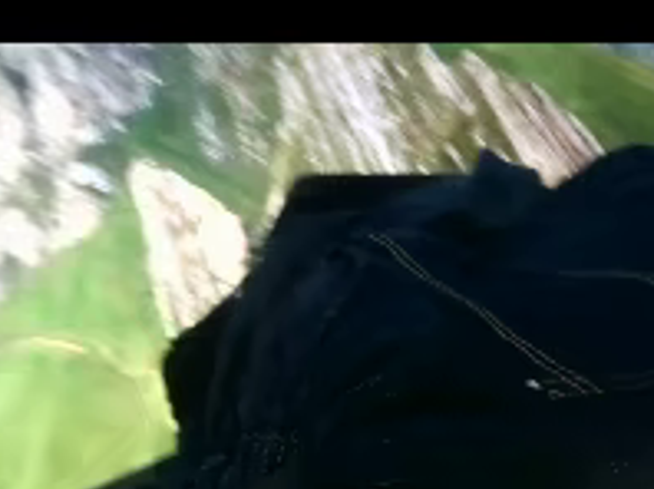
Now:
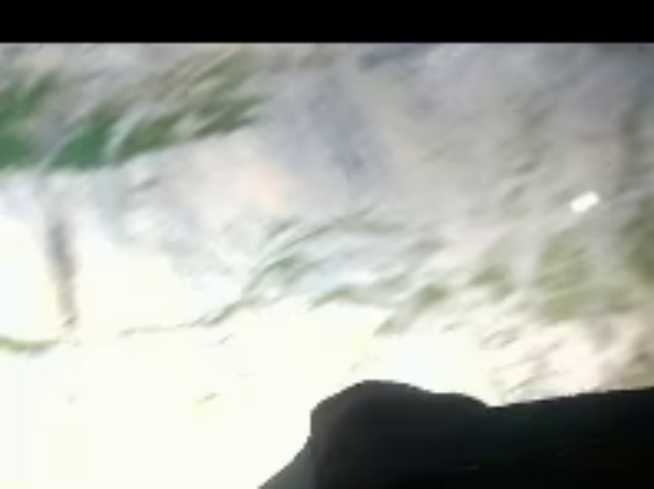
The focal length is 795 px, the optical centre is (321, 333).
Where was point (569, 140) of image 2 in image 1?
out of view
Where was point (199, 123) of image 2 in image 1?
out of view
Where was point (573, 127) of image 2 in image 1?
out of view
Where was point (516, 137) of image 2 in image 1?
out of view
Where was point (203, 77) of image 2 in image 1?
out of view
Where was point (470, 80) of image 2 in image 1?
out of view
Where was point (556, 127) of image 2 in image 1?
out of view
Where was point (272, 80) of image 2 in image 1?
out of view
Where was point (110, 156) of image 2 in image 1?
out of view
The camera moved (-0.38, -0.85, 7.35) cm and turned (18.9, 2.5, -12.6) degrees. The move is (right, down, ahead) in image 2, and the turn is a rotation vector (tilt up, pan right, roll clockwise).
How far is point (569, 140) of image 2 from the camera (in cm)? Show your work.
Same point in image 1: out of view, so can't triangulate
Depth: about 78.2 cm
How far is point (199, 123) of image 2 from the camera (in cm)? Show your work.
Same point in image 1: out of view, so can't triangulate
Depth: about 70.7 cm
